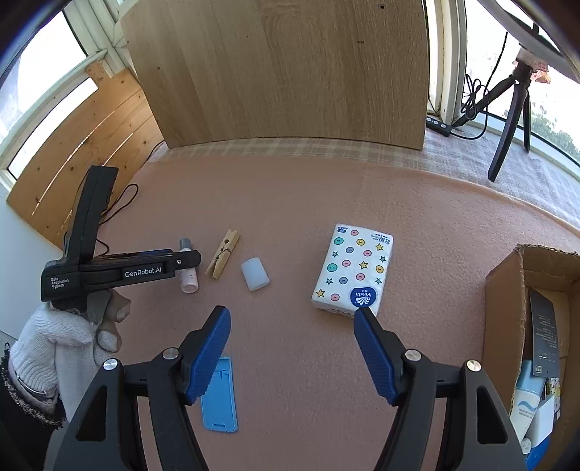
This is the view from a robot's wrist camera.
Is the distance from the camera to the tissue pack at (353, 268) smaller than the distance from the camera to the pink mat at (363, 188)? (yes/no)
yes
Tell me the distance between the camera and the surface at (200, 141). Reply in plain English.
It's roughly 41.1 centimetres from the lens.
Order the surface at (262, 239) and the blue card at (219, 399) by distance to the camera: which is closest? Reply in plain English.
Looks like the blue card at (219, 399).
